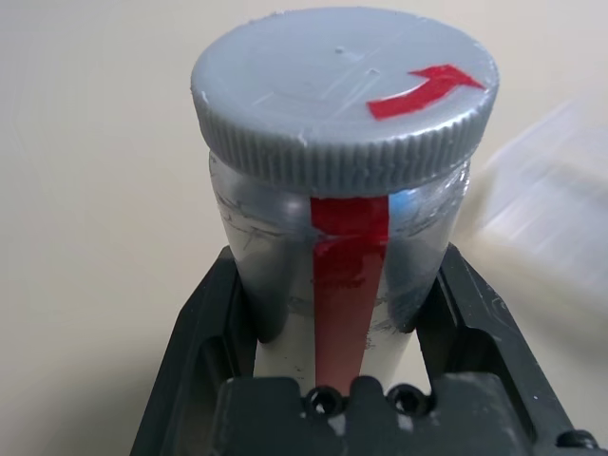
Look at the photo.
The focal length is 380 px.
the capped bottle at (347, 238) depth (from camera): 6.4 cm
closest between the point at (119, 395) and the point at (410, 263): the point at (410, 263)
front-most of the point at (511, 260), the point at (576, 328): the point at (576, 328)
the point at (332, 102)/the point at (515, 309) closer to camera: the point at (332, 102)
